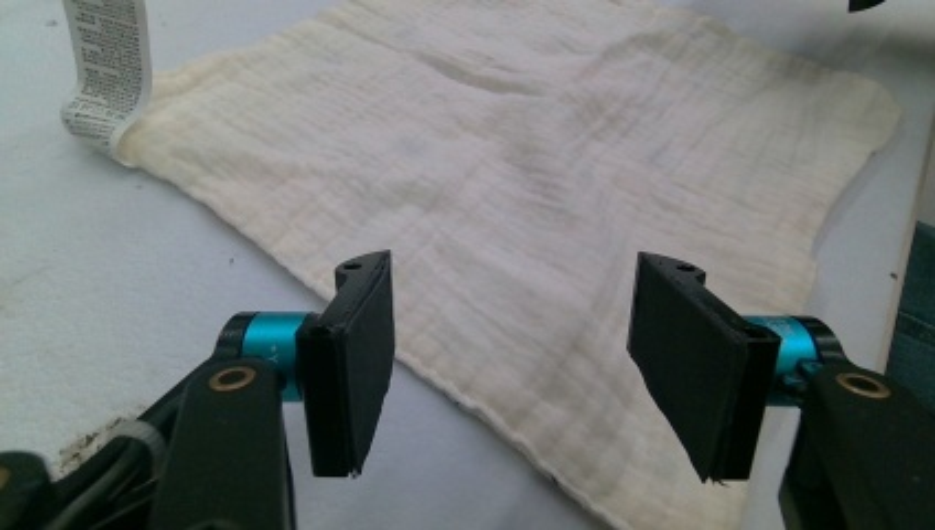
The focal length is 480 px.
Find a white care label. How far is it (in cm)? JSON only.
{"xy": [104, 104], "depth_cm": 19.7}
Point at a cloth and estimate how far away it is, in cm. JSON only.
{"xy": [521, 140], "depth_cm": 22.6}
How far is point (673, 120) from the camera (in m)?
0.244
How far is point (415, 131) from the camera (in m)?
0.225
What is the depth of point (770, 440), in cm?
14.3
